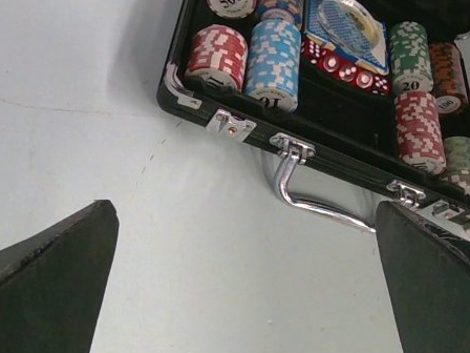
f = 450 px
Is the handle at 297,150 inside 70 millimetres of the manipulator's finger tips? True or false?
false

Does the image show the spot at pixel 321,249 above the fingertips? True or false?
false

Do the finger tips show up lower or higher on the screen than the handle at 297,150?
lower

